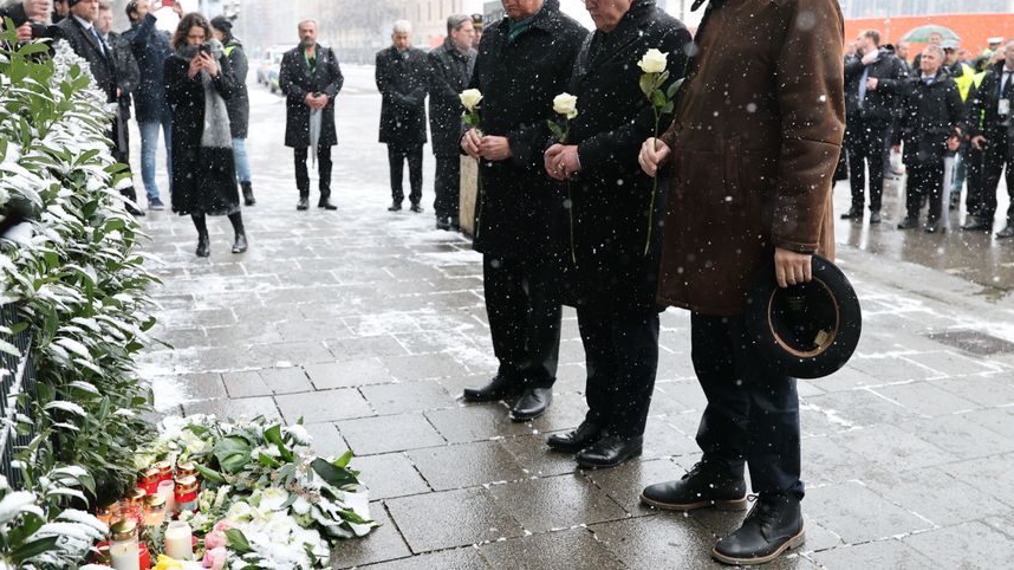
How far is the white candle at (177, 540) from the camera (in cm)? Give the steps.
Edge pixels: (179, 521), (179, 560)
True span ≈ 12.0 cm
Span in the image = 560 - 521 = 39 px
Focal length ≈ 950 px
Distance = focal length × true span / span in the image = 950 × 12.0 / 39 = 292.3 cm
